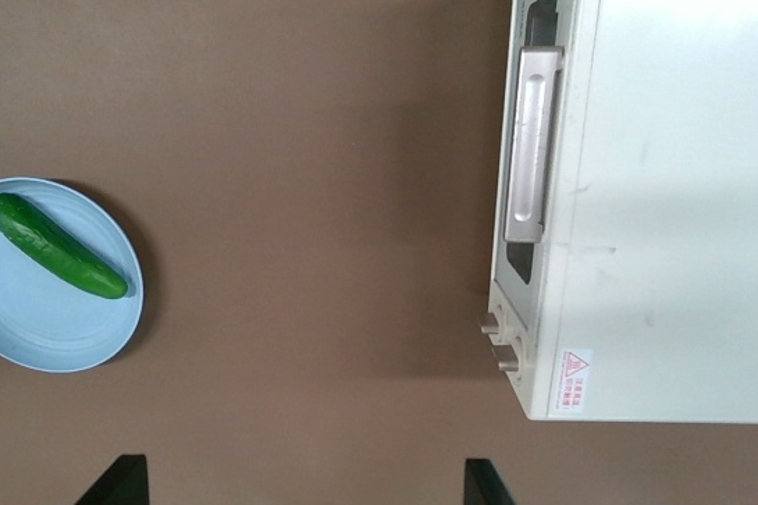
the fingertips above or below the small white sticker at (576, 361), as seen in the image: below
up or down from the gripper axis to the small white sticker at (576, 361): down
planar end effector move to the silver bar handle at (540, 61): right by 0.135 m, up by 0.168 m
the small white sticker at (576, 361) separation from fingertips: 0.306 m
